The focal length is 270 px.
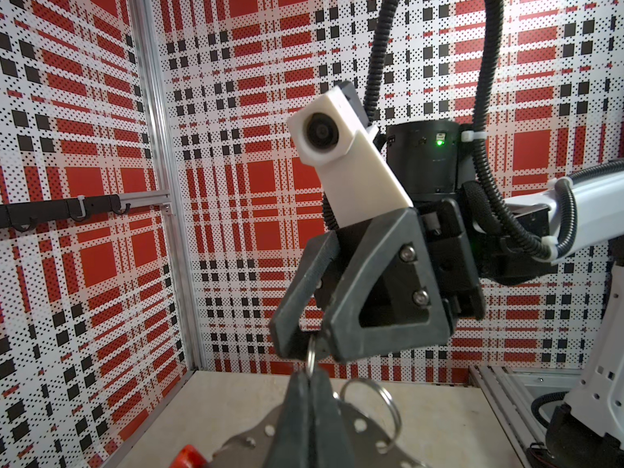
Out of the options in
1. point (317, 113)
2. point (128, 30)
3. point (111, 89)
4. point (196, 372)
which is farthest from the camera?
point (196, 372)

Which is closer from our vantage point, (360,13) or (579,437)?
(579,437)

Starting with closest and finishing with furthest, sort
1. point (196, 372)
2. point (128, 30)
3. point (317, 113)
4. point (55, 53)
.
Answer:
point (317, 113)
point (55, 53)
point (128, 30)
point (196, 372)

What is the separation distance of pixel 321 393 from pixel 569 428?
17.76 inches

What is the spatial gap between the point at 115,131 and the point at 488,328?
935mm

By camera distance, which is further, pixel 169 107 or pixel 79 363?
pixel 169 107

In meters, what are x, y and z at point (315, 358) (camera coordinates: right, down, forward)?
(0.002, 0.046, 0.111)

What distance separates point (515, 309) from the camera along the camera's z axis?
637 millimetres

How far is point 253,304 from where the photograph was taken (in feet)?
2.467

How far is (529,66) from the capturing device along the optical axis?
1.782 ft

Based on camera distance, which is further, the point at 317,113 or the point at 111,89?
the point at 111,89

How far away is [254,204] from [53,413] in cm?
51.9

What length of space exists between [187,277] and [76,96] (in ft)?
1.463

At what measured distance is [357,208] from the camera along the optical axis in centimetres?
16.5

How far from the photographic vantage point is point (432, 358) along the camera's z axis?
2.273 ft

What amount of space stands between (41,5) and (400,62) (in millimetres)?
647

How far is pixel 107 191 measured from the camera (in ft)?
1.817

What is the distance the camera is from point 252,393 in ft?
2.139

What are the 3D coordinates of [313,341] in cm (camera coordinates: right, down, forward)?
(0.1, 4.0, 11.0)

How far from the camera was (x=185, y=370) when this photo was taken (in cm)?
77.2

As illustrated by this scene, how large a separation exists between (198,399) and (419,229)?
702 mm

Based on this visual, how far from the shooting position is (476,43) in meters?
0.549

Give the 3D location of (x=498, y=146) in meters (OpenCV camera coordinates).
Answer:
(0.393, -0.173, 0.582)
